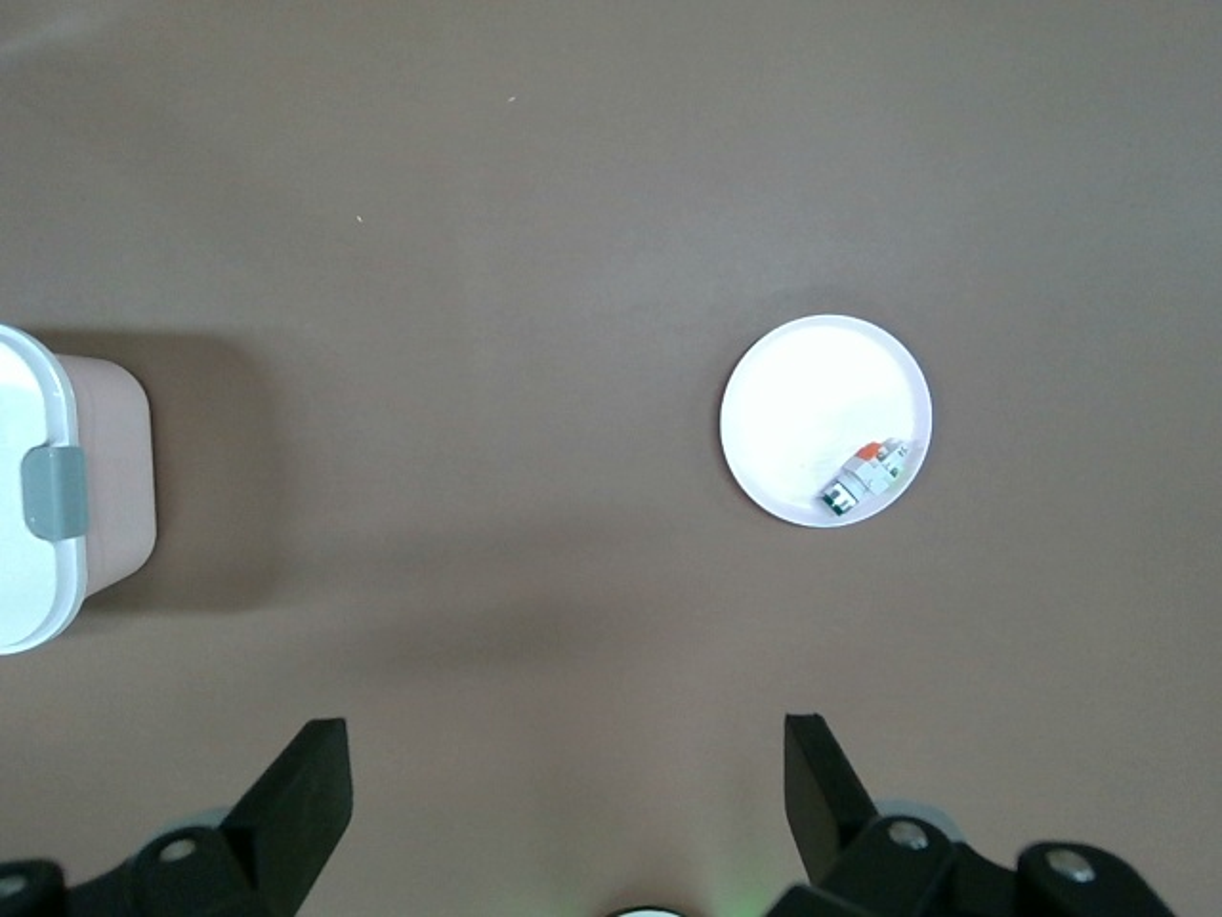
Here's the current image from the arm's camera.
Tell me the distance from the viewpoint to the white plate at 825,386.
Depth: 653 millimeters.
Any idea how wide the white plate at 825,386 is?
Probably around 184 millimeters.
